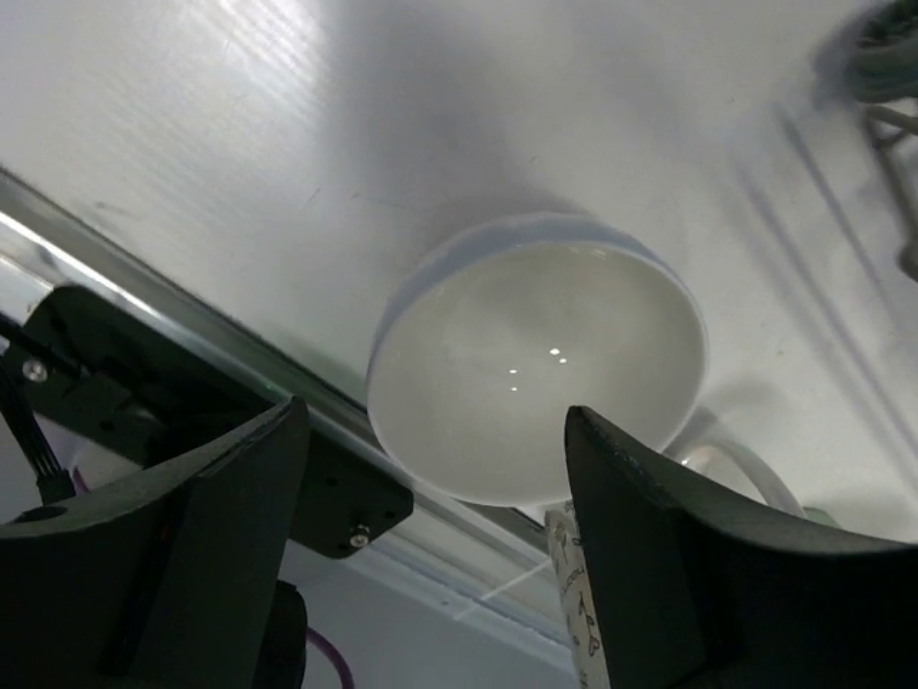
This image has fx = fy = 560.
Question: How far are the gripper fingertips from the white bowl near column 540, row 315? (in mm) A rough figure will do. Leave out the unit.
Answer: 114

